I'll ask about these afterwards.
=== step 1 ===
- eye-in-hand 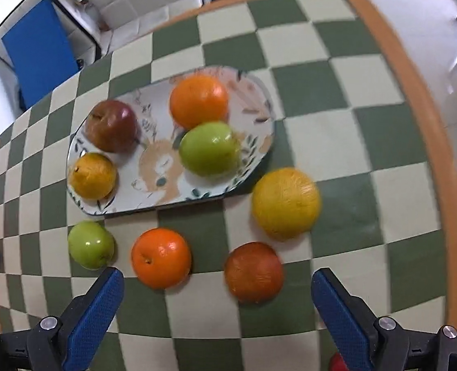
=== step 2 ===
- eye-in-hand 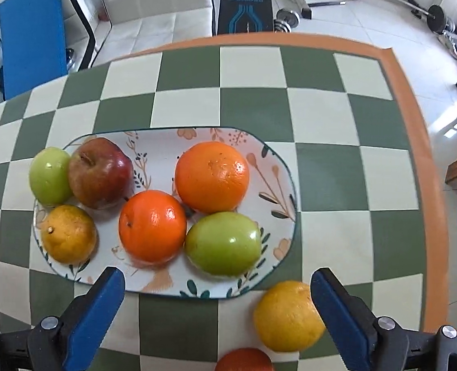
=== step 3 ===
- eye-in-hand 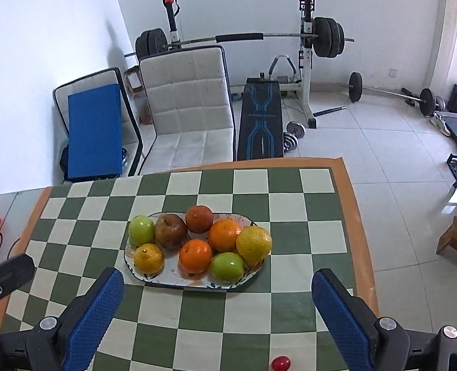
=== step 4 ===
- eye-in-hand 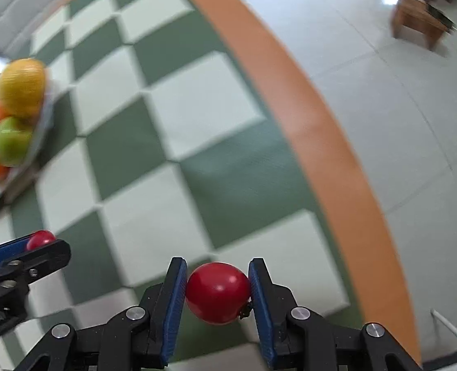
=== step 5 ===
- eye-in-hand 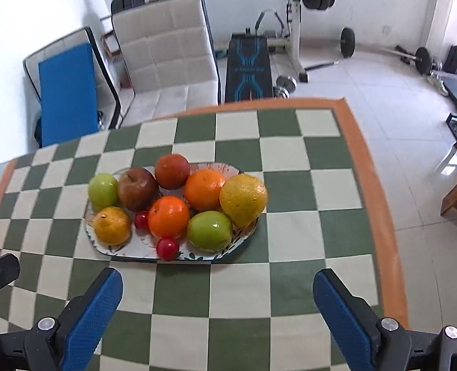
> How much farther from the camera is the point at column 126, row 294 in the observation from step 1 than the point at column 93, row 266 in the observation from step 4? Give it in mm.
69 millimetres
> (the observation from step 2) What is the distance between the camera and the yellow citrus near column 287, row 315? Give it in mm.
165 millimetres
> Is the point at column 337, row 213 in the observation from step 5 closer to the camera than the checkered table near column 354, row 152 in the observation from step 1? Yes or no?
no
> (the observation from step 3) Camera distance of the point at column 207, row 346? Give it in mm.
358 millimetres
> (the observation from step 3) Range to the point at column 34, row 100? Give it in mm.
898 millimetres
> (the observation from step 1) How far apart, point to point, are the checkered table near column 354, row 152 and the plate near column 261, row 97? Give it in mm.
112 millimetres
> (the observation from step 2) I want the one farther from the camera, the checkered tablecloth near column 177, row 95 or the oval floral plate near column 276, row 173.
the checkered tablecloth
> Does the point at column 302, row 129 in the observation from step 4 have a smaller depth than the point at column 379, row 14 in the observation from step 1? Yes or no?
yes
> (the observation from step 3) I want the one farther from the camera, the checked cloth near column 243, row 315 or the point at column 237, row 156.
the point at column 237, row 156
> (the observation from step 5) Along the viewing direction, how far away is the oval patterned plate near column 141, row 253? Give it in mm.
331 millimetres
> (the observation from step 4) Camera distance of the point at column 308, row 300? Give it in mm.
160 millimetres
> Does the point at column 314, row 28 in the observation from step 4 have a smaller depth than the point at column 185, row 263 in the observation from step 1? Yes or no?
no
